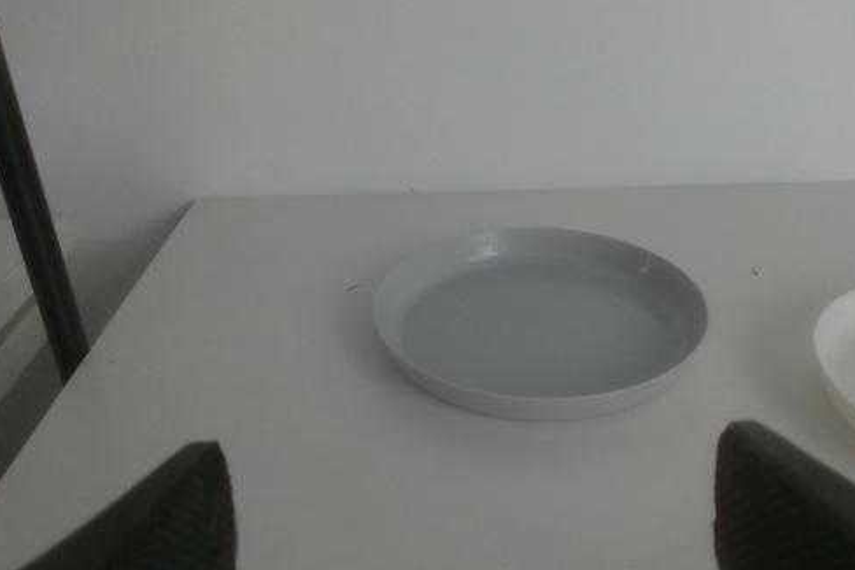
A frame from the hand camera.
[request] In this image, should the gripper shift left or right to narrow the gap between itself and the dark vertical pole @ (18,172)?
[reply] left
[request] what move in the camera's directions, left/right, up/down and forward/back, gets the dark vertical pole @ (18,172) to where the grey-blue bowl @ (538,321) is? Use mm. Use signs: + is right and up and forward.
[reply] 269, -78, 71
